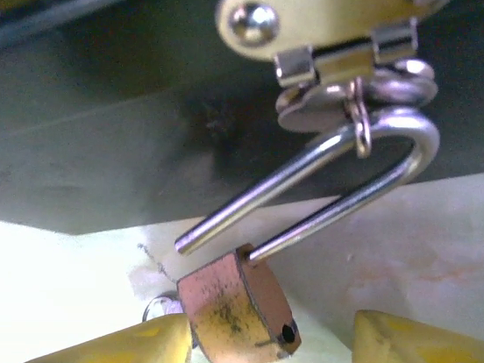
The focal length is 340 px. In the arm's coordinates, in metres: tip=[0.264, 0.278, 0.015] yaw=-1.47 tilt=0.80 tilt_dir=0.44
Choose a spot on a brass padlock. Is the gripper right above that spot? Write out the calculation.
Brass padlock: at (238, 316)
Going straight down, the gripper lands at: (272, 328)
Offset right in the image ≈ -0.005 m
Offset up in the image ≈ 0.003 m
Image right, in the arm's axes = (cos(yaw), sin(yaw)) = (cos(-1.47), sin(-1.47)) = (0.101, -0.995)
Image up, in the arm's axes = (-sin(yaw), cos(yaw)) = (0.995, 0.101)
Move = offset right × image right + offset up × image up = -0.005 × (0.101, -0.995) + 0.003 × (0.995, 0.101) = (0.002, 0.005) m
Goal = tip + move = (0.264, 0.278) + (0.002, 0.005) = (0.266, 0.283) m
Distance to move = √(0.002² + 0.005²) = 0.005 m
Lined up (within 0.02 m)? 0.005 < 0.02, so yes
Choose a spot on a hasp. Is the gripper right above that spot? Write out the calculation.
Hasp: at (343, 58)
Going straight down, the gripper lands at: (272, 328)
Offset right in the image ≈ 0.030 m
Offset up in the image ≈ 0.034 m
Image right, in the arm's axes = (cos(yaw), sin(yaw)) = (cos(-1.47), sin(-1.47)) = (0.101, -0.995)
Image up, in the arm's axes = (-sin(yaw), cos(yaw)) = (0.995, 0.101)
Move = offset right × image right + offset up × image up = 0.030 × (0.101, -0.995) + 0.034 × (0.995, 0.101) = (0.037, -0.026) m
Goal = tip + move = (0.264, 0.278) + (0.037, -0.026) = (0.301, 0.252) m
Distance to move = √(0.037² + (-0.026)²) = 0.045 m
Lined up (within 0.02 m)? 0.045 ≥ 0.02, so no
